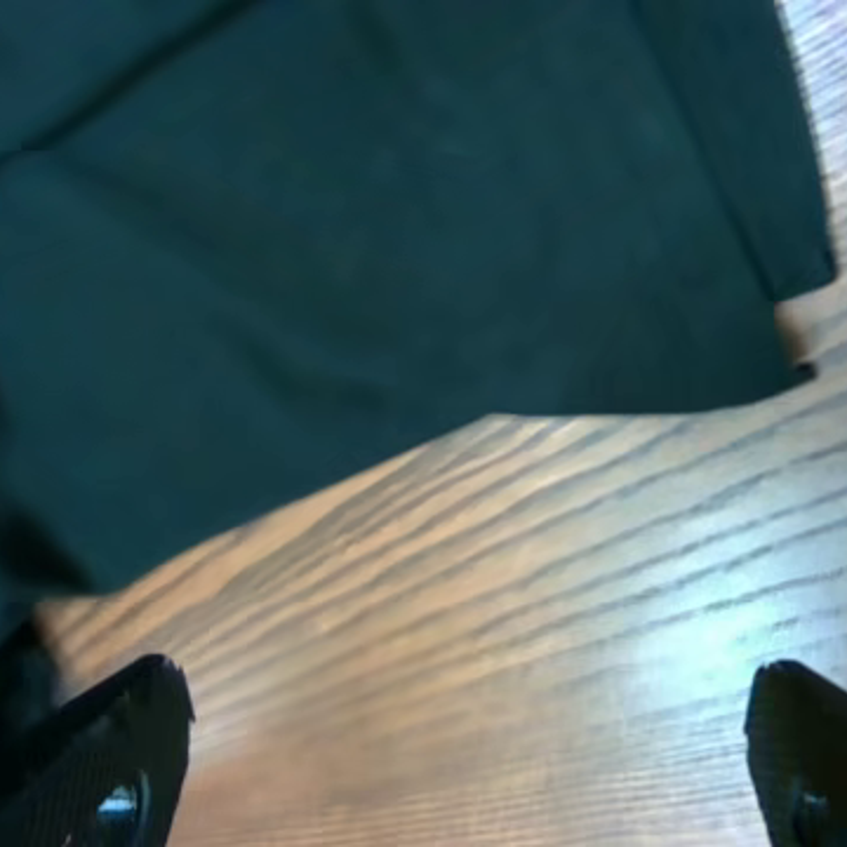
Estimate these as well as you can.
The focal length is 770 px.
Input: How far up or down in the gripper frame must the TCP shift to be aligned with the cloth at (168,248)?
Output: 2.1 cm up.
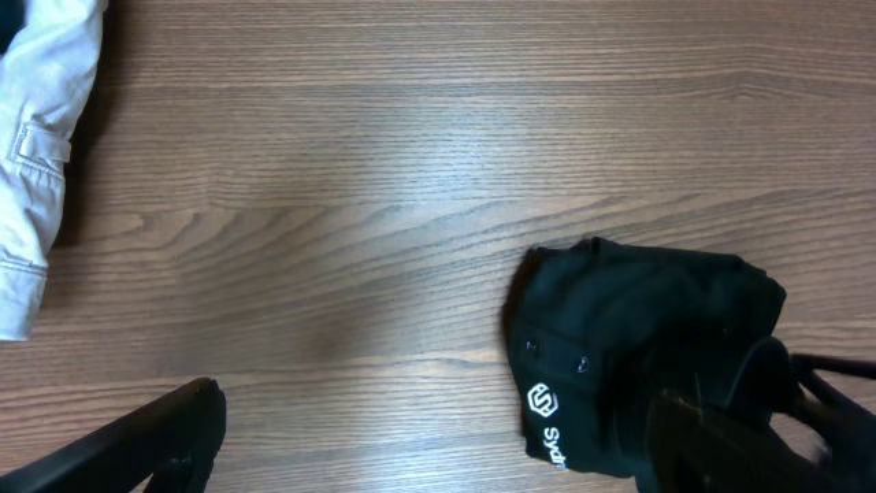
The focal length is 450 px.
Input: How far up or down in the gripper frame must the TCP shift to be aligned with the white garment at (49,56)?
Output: 6.1 cm up.
